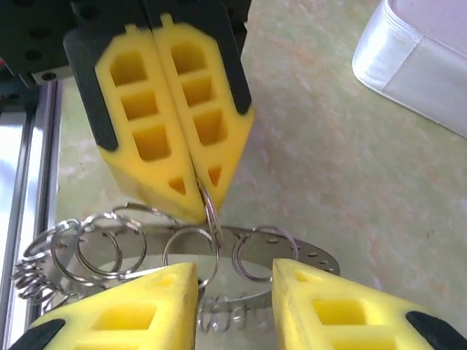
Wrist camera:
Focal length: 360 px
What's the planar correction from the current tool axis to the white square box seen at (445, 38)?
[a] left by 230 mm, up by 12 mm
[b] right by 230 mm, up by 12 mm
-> [b]
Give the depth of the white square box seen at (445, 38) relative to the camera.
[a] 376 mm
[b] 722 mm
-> [a]
